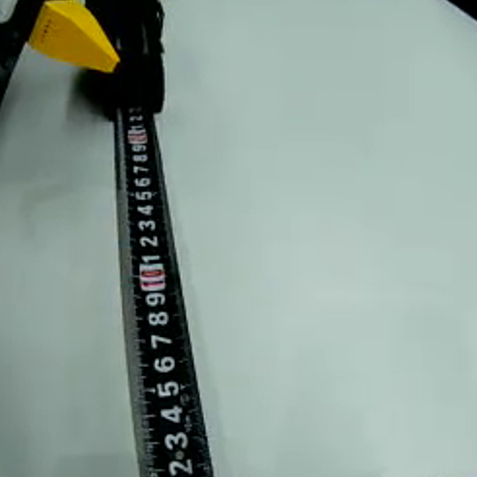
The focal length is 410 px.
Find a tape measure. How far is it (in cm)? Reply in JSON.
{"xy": [175, 454], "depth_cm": 13.3}
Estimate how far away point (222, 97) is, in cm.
25.3
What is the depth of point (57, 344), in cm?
16.8
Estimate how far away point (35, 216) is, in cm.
20.4
